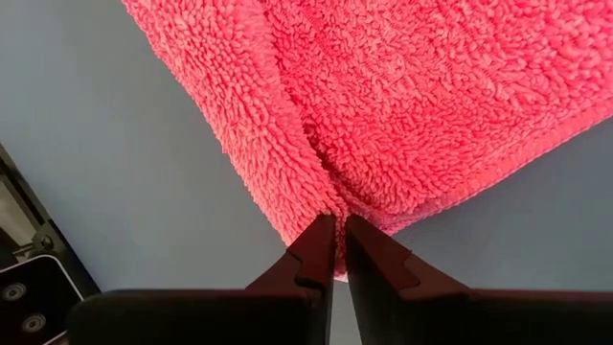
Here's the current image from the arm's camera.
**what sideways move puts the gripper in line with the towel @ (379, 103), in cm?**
Right by 1.4 cm.

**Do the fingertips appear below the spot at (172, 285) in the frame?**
No.

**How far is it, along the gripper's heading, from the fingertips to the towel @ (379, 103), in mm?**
11 mm.

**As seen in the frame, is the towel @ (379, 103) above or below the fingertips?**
Above.

